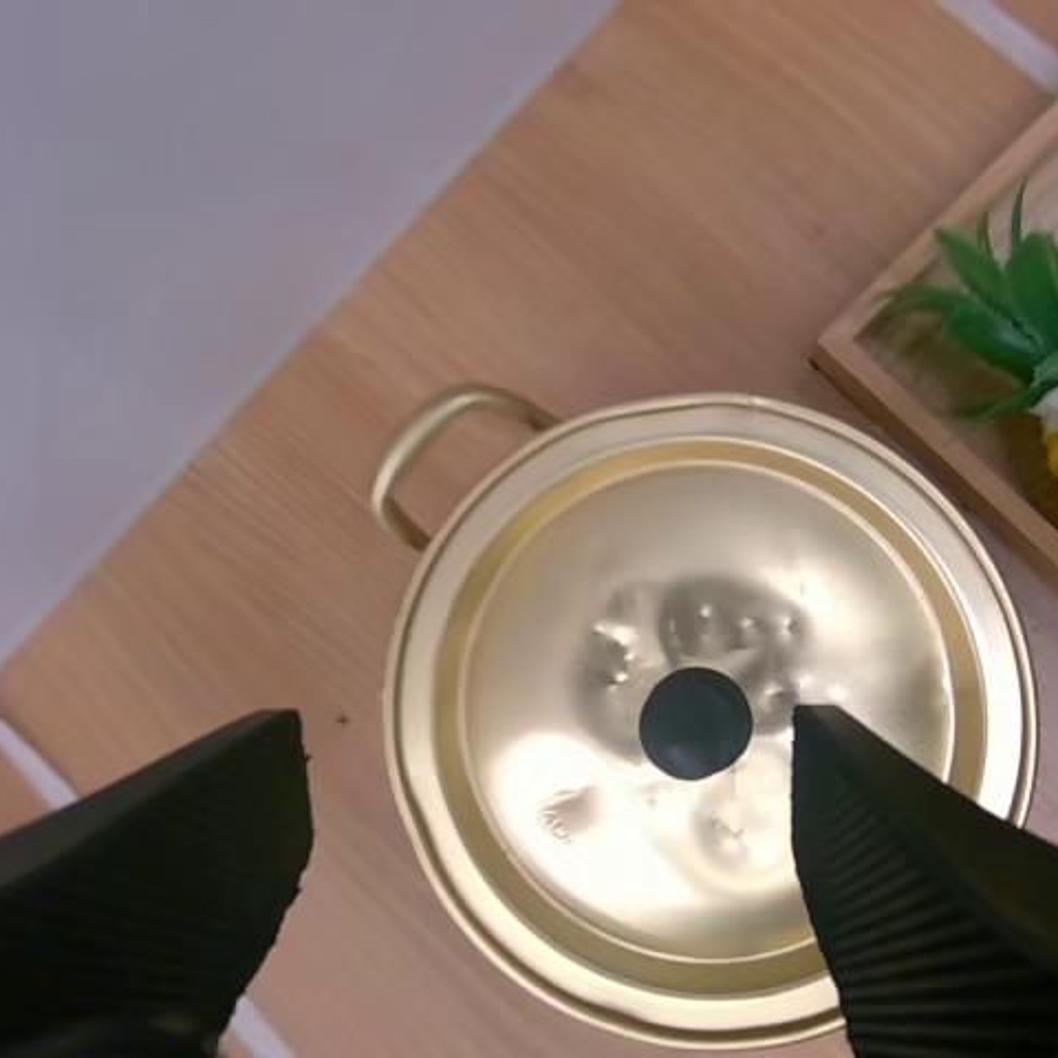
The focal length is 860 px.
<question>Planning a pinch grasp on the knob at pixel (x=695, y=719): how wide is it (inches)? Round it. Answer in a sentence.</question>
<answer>The real width of the knob at pixel (x=695, y=719) is roughly 1 in.</answer>
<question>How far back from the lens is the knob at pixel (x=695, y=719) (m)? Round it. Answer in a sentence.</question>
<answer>In this image, the depth of the knob at pixel (x=695, y=719) is roughly 0.18 m.</answer>
